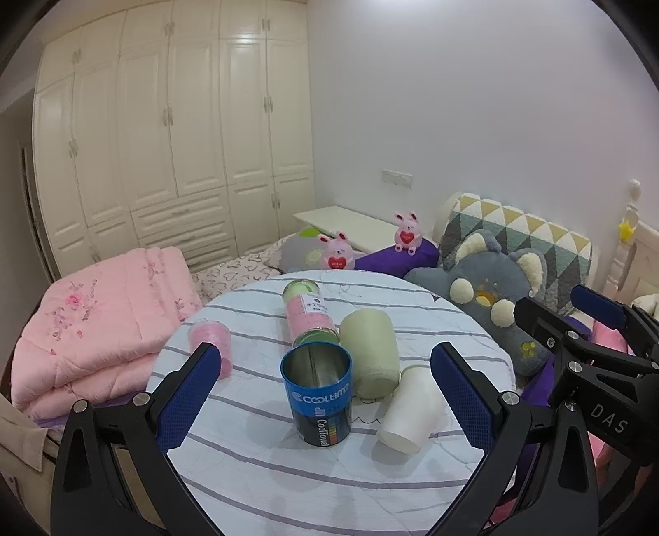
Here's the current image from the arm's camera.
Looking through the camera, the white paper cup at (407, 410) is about 22.2 cm away.
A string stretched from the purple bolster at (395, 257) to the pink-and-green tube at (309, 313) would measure 67.3 cm.
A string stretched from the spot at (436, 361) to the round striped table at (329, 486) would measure 20.6 cm.
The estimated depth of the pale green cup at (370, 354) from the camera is 28.9 cm.
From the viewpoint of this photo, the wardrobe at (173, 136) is 139.9 cm away.
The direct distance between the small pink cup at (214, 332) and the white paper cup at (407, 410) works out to 27.5 cm.
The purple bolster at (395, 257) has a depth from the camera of 95.4 cm.
